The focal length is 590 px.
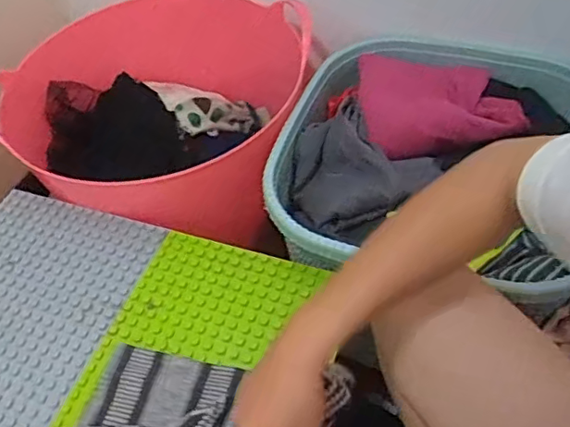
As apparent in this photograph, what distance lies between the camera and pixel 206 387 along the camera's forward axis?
592mm

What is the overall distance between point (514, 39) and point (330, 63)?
0.820 ft

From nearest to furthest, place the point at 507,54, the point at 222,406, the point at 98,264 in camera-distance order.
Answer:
the point at 222,406, the point at 98,264, the point at 507,54

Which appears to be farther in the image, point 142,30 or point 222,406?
point 142,30

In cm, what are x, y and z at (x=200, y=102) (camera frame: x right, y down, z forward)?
(-13.8, -18.2, 95.6)

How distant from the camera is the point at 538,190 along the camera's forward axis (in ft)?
1.277

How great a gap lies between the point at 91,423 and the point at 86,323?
5.03 inches

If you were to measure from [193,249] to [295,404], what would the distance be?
331mm

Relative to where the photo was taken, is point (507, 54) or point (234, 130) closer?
point (507, 54)

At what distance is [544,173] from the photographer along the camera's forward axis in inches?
15.52

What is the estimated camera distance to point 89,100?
934 millimetres

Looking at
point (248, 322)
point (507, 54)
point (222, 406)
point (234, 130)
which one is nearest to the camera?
point (222, 406)

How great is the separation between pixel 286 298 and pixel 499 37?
46.4cm

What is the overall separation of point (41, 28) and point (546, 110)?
2.868ft

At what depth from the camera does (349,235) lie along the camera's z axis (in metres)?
0.746

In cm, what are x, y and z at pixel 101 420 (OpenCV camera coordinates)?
(-18.1, 20.4, 57.7)

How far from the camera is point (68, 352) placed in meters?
0.645

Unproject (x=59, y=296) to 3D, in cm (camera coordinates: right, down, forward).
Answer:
(-26.7, 9.8, 69.5)

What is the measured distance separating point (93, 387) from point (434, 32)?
644 millimetres

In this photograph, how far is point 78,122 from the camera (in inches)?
36.70

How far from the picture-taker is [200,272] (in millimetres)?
696

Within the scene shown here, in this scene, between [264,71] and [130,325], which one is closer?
[130,325]

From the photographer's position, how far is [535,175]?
15.74 inches
